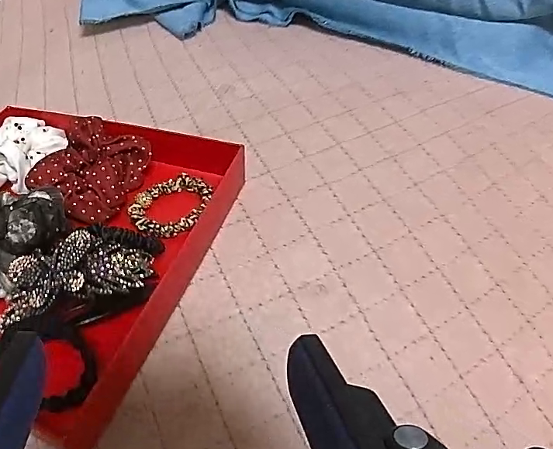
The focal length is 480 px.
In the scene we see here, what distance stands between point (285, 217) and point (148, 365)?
0.470 feet

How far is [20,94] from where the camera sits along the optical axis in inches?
18.40

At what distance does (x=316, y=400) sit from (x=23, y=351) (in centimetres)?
6.5

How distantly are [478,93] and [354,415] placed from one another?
0.46 m

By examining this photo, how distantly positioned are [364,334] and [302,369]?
0.18m

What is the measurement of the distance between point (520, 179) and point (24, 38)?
64.3 centimetres

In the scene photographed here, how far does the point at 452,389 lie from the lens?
250mm

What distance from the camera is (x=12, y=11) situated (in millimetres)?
644

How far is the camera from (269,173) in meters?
0.37

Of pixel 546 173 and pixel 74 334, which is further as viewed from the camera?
pixel 546 173

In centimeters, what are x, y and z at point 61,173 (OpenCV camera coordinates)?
(-15.7, -3.8, 32.3)

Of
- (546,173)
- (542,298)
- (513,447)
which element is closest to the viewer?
(513,447)

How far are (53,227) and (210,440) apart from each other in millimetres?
162

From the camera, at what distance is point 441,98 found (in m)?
0.45

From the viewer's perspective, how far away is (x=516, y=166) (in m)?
0.38

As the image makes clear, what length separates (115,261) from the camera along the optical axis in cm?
26.0

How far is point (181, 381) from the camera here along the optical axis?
0.25m

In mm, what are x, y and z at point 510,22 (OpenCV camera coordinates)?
(300, -237, 495)

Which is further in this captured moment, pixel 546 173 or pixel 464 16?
pixel 464 16

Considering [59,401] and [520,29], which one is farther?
[520,29]

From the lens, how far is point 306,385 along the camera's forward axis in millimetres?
100

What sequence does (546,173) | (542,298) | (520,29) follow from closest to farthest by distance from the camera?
(542,298)
(546,173)
(520,29)

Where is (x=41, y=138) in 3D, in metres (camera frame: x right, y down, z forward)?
(-0.192, -0.072, 0.354)
